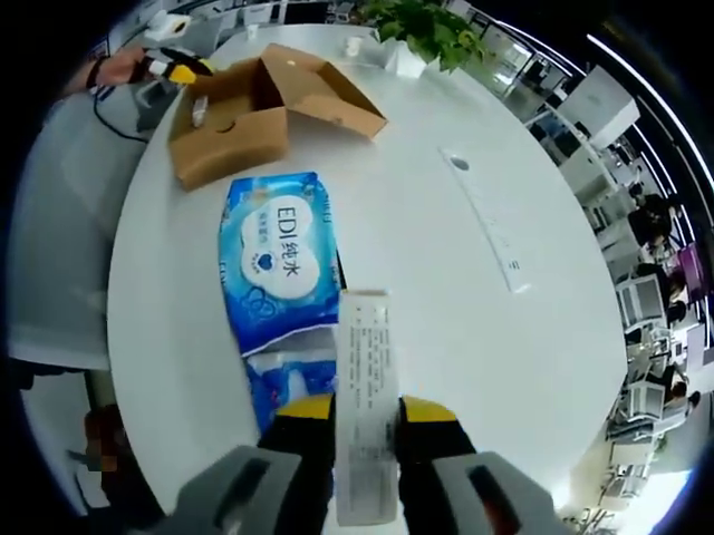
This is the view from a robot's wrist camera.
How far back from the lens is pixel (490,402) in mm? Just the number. 243
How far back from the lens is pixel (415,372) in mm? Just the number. 236
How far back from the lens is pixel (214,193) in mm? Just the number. 245
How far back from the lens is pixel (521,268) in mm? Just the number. 328
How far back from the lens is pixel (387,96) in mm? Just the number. 413
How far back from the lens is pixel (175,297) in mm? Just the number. 196
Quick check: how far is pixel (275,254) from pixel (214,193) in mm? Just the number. 156
